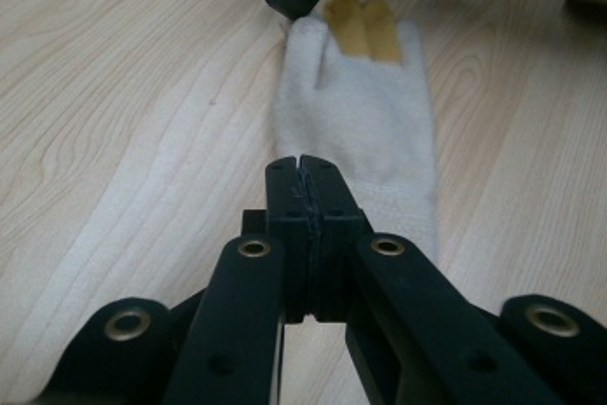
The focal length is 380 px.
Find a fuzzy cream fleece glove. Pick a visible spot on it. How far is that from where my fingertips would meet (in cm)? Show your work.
Where the fingertips would meet: at (304, 220), depth ≈ 11.4 cm
Fuzzy cream fleece glove: at (353, 119), depth ≈ 18.3 cm
Forward = object depth - fingertip depth = 18.3 - 11.4 = 6.9 cm
Right of the fingertips ≈ 2.9 cm
Down from the fingertips ≈ -4.4 cm
Straight-line distance = sqrt(forward^2 + right^2 + down^2) = sqrt(6.9^2 + 2.9^2 + (-4.4)^2) = 8.7 cm
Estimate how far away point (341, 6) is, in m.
0.243
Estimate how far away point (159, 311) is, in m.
0.063
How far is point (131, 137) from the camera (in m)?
0.203
